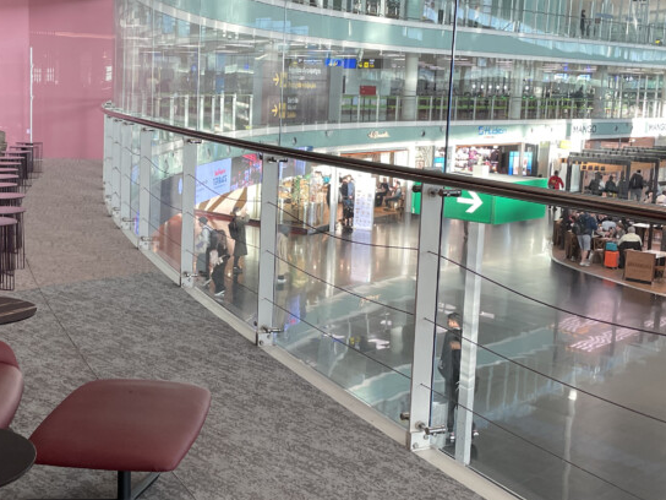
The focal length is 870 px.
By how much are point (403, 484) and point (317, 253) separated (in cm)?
737

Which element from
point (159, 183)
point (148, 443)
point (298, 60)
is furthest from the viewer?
point (159, 183)

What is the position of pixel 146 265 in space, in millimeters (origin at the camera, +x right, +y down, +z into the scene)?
(-1159, 96, 5323)

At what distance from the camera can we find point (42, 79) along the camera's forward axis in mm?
14460

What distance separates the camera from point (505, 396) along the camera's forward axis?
49.8 ft

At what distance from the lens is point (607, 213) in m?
2.19

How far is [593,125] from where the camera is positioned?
2.56 m

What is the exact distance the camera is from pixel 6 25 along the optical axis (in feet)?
46.0

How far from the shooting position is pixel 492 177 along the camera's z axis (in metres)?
2.60

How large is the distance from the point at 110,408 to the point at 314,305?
989cm

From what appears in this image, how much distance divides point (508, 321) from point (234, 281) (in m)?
12.8

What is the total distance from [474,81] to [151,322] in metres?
1.83

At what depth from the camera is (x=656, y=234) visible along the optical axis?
2.27 m

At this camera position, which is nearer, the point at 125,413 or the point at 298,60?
the point at 125,413

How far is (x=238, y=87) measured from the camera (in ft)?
21.1

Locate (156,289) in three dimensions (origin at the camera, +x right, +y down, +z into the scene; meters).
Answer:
(-0.96, 0.22, 4.64)

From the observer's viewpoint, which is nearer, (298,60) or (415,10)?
(415,10)

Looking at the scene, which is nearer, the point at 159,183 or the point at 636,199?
the point at 636,199

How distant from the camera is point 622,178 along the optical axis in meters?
2.29

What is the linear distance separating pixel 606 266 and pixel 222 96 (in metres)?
4.29

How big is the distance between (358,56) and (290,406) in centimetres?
235

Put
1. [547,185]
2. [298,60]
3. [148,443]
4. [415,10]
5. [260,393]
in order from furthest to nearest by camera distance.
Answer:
[298,60] → [415,10] → [260,393] → [547,185] → [148,443]

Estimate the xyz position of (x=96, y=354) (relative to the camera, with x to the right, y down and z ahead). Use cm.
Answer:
(-96, 43, 346)
